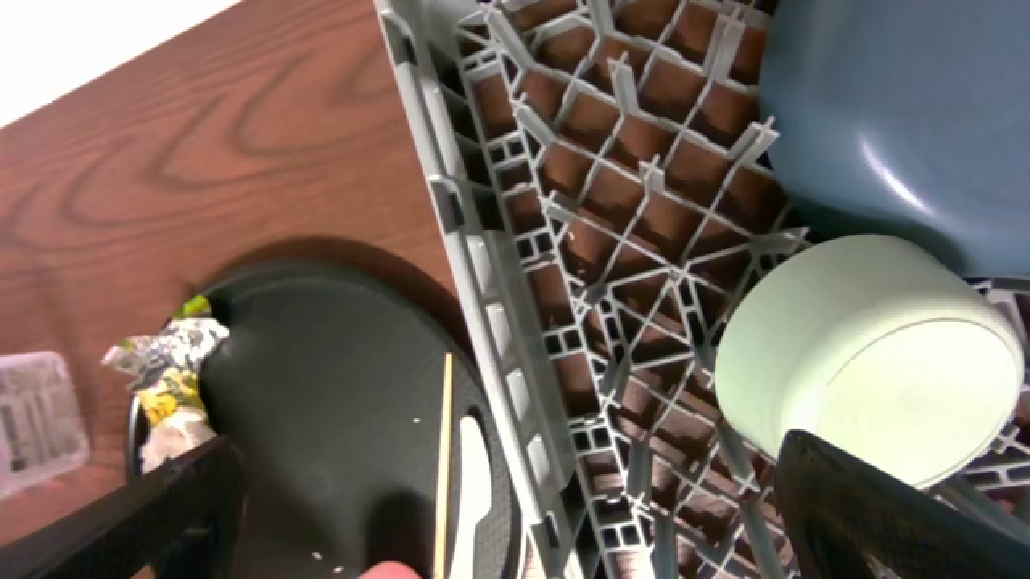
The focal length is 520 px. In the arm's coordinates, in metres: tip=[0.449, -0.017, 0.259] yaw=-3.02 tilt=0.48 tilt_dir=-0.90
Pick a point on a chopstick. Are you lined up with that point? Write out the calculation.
Chopstick: pixel (448, 359)
Spot straight below the gripper: (614, 332)
Offset right in the picture ≈ -0.119 m
Offset up in the picture ≈ -0.024 m
Picture right, in the arm's axes = (cos(yaw), sin(yaw)) = (cos(-3.02), sin(-3.02)) = (-0.993, -0.121)
Picture up, in the arm's axes = (-sin(yaw), cos(yaw)) = (0.121, -0.993)
Move = offset right × picture right + offset up × picture up = -0.119 × (-0.993, -0.121) + (-0.024) × (0.121, -0.993) = (0.115, 0.038) m
Target = tip + move = (0.449, -0.017) + (0.115, 0.038) = (0.564, 0.021) m
Length of the move = √(0.115² + 0.038²) = 0.121 m
Lined up (within 0.02 m)? 0.121 ≥ 0.02, so no
